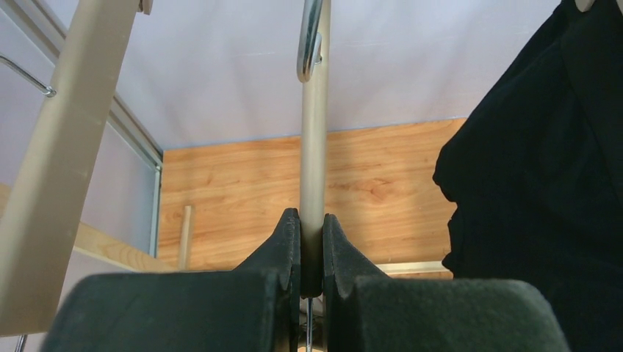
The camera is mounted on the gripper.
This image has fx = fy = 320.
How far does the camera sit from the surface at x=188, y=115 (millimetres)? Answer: 590
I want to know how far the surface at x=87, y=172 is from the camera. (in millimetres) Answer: 148
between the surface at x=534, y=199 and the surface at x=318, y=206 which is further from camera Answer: surface at x=534, y=199
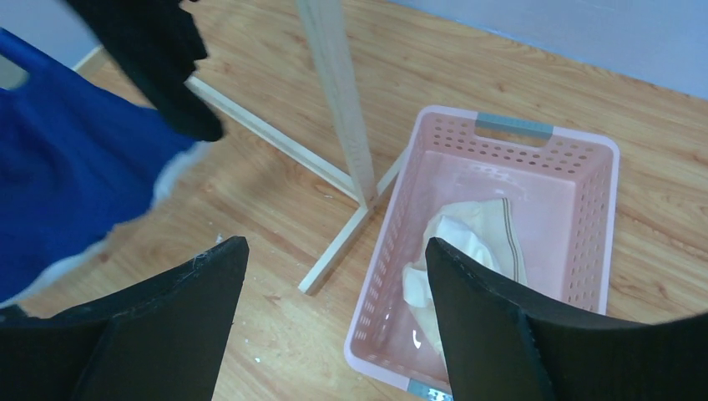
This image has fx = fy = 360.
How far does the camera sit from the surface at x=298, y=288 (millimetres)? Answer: 443
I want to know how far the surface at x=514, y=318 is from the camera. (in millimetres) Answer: 70
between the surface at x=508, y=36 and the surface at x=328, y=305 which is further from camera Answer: surface at x=508, y=36
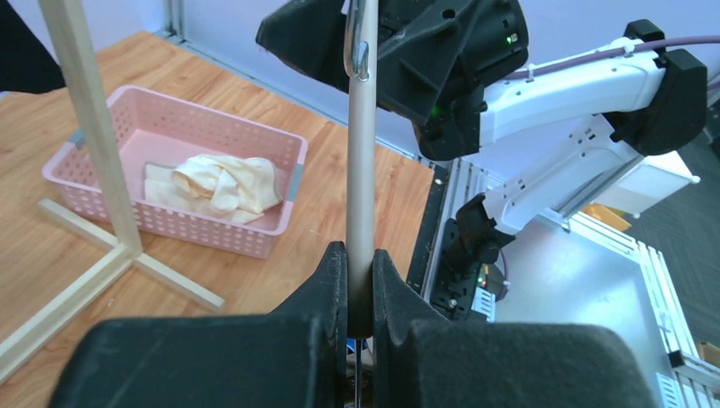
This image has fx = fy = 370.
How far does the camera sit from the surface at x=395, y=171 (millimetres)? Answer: 776
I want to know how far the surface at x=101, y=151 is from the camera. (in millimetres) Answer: 330
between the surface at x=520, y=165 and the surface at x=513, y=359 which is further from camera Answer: surface at x=520, y=165
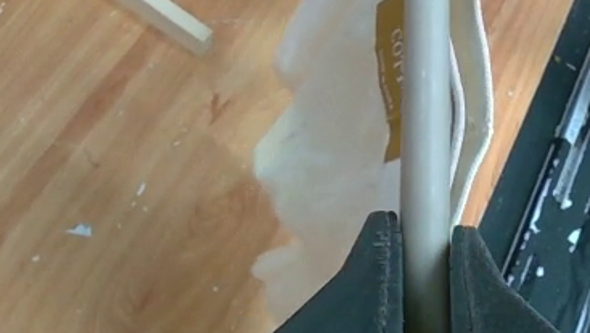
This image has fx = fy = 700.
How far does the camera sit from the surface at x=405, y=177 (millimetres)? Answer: 134
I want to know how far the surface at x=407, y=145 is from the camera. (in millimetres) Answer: 136
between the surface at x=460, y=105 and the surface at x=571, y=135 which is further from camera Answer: surface at x=571, y=135
